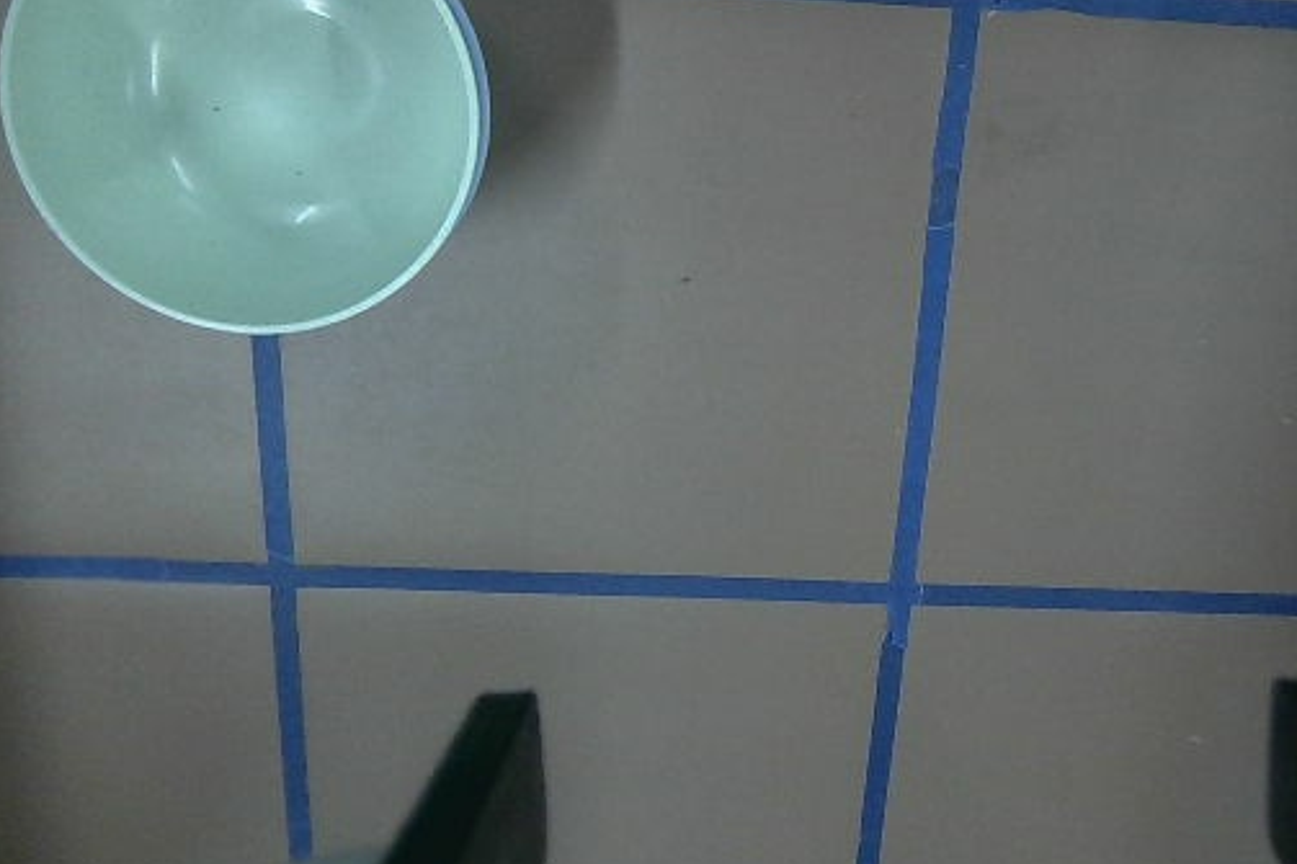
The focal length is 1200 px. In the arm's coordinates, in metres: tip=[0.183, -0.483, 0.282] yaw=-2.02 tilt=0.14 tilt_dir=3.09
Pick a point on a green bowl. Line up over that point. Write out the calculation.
Green bowl: at (246, 88)
Going straight down, the gripper lands at: (798, 250)
Gap right in the image ≈ -0.186 m
Gap up in the image ≈ 0.066 m
Image right, in the arm's axes = (cos(yaw), sin(yaw)) = (cos(-2.02), sin(-2.02)) = (-0.434, -0.901)
Image up, in the arm's axes = (-sin(yaw), cos(yaw)) = (0.901, -0.434)
Move = gap right · image right + gap up · image up = -0.186 · (-0.434, -0.901) + 0.066 · (0.901, -0.434) = (0.140, 0.139) m
New position = tip + move = (0.183, -0.483) + (0.140, 0.139) = (0.323, -0.344) m
Distance to move = √(0.140² + 0.139²) = 0.197 m
Lined up to begin with (within 0.02 m)? 0.197 ≥ 0.02, so no
